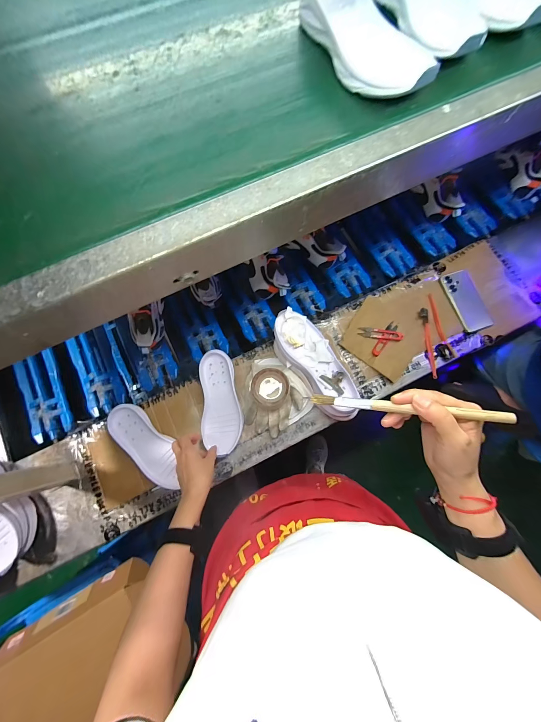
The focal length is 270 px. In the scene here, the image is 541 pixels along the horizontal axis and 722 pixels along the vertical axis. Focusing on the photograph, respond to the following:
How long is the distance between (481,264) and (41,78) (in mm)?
901

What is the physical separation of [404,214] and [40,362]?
1.06 m

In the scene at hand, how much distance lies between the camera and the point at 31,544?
1.800 feet

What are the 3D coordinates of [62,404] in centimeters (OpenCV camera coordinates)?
(-51.8, 10.8, 67.3)

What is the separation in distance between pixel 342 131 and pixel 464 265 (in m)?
0.55

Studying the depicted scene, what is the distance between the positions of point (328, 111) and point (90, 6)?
14.67 inches

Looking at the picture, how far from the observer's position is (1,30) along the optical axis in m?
0.36

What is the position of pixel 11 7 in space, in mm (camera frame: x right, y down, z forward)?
(-356, -485, 371)

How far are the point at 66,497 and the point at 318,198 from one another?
739mm

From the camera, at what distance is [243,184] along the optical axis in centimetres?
30.5

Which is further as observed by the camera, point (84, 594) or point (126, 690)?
point (84, 594)

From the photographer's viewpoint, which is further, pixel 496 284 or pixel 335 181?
pixel 496 284

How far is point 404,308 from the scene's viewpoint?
67.2 centimetres

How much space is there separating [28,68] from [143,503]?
0.71m

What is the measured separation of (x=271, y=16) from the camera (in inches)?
14.74

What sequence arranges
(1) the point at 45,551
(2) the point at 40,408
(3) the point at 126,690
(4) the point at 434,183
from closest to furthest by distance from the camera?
(3) the point at 126,690, (1) the point at 45,551, (2) the point at 40,408, (4) the point at 434,183

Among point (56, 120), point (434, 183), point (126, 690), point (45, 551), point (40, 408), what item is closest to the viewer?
point (126, 690)

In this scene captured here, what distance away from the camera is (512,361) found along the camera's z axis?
29.29 inches

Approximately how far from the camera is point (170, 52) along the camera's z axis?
0.36m

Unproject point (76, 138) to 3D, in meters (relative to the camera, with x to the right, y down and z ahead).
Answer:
(-0.230, -0.265, 0.322)

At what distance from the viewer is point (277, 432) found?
59.8 cm

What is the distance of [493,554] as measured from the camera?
0.29m

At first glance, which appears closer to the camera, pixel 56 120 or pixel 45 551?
pixel 56 120
